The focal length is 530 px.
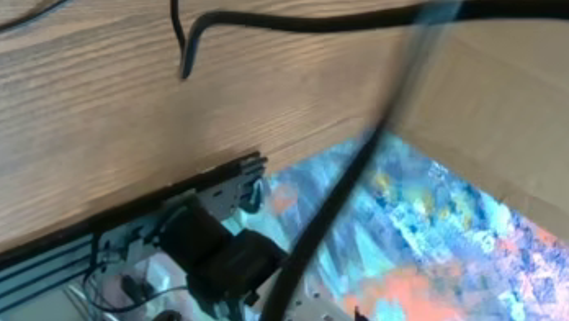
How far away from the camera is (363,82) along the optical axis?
806 millimetres

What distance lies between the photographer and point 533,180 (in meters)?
0.88

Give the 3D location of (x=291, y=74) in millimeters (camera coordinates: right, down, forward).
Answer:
(8, -103, 640)

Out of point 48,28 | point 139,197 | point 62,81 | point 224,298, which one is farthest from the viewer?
point 139,197

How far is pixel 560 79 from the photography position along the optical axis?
31.80 inches

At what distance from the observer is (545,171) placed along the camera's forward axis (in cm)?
86.0

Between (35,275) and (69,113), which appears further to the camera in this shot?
(35,275)

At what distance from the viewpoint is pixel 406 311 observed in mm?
1145

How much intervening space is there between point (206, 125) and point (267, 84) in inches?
3.55

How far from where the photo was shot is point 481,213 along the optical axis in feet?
3.19

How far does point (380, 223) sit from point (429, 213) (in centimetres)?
11.9

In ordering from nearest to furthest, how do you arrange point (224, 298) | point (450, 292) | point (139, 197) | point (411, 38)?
point (224, 298) < point (139, 197) < point (411, 38) < point (450, 292)

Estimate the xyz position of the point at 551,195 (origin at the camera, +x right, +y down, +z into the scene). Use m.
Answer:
(0.431, 0.057, 0.866)

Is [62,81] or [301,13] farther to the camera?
[301,13]

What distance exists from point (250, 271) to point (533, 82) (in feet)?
1.93

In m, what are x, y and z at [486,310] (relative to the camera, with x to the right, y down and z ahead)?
(0.384, 0.285, 1.023)

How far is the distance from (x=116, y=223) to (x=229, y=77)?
186 mm

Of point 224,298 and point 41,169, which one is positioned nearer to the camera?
point 41,169

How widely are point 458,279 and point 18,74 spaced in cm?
90.2

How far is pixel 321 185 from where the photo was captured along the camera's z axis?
1206 millimetres

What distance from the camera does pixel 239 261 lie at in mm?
496

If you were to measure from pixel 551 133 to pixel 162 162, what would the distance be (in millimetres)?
619

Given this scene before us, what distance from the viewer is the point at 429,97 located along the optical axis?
0.95 meters
